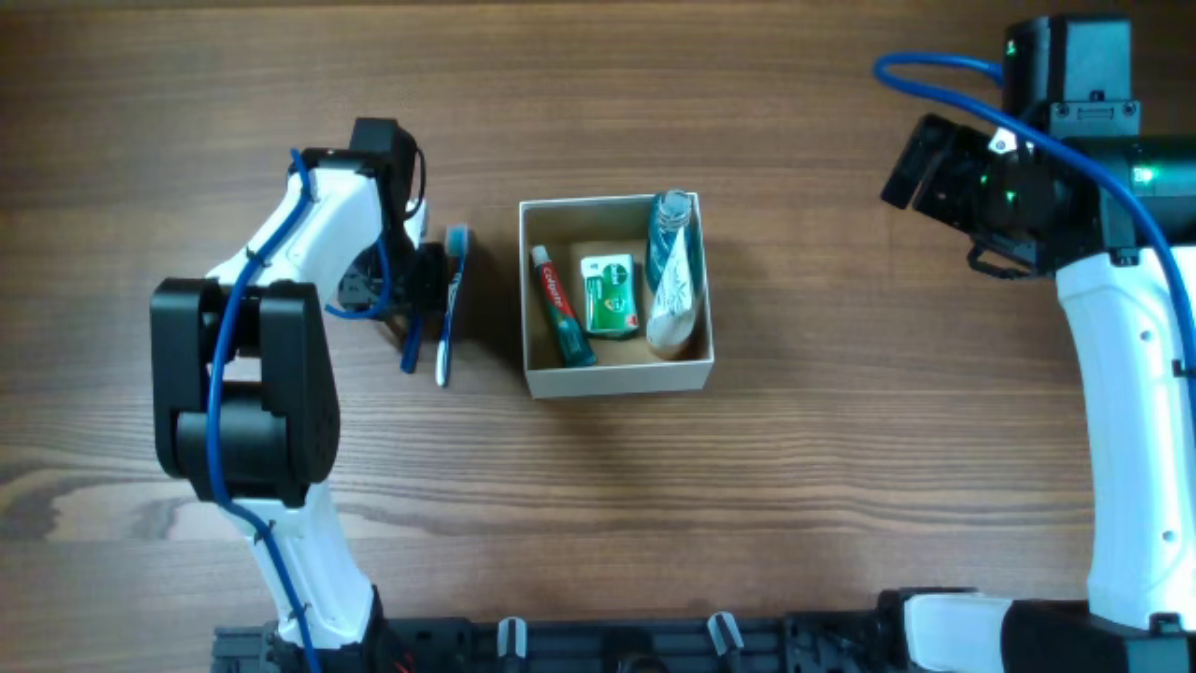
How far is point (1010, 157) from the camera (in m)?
0.542
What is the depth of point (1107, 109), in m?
0.464
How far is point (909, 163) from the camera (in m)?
0.616
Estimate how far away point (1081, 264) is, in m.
0.429
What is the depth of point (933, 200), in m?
0.598
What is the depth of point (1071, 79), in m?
0.462
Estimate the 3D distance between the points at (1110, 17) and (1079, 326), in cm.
16.9
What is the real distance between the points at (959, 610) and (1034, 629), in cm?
15.0
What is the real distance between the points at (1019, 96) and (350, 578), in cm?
57.0
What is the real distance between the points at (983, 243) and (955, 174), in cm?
5.4
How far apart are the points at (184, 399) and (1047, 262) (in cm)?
48.8
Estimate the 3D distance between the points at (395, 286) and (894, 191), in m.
0.454
